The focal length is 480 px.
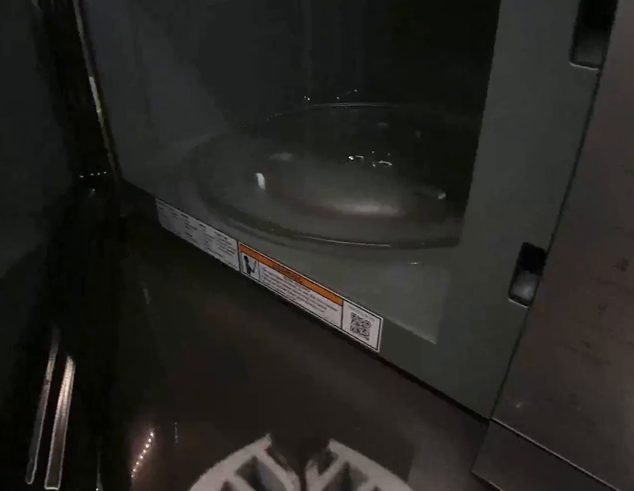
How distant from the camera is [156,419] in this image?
10.42 inches

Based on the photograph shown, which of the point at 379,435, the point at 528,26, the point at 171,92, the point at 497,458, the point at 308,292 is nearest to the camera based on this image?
the point at 528,26

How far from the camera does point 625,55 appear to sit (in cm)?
11.8

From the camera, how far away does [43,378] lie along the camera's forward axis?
0.212m

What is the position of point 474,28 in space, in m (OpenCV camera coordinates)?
(0.170, -0.237, 0.516)

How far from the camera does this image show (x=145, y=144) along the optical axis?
0.462 metres

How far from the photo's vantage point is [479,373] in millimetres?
241

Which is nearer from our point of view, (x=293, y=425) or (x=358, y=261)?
(x=293, y=425)

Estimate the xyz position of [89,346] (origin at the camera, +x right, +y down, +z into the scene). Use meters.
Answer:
(-0.139, 0.059, 0.274)

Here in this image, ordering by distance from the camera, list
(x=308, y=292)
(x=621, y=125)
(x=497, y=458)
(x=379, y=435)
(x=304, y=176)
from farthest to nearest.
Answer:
(x=304, y=176)
(x=308, y=292)
(x=379, y=435)
(x=497, y=458)
(x=621, y=125)

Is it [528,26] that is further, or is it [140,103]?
[140,103]

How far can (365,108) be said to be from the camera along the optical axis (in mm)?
588

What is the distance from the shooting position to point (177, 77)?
467 millimetres

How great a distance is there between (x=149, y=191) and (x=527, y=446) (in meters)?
0.373

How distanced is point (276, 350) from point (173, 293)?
11.0 cm

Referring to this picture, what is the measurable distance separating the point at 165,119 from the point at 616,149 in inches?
16.78

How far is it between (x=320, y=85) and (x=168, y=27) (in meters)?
0.224

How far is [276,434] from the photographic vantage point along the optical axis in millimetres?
256

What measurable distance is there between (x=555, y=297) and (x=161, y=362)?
9.65 inches

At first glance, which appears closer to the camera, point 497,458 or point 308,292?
point 497,458

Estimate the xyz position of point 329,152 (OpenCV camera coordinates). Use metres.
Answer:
(0.013, -0.093, 0.473)

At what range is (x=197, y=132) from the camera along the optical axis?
50.4 cm

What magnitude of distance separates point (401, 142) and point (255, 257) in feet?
0.731
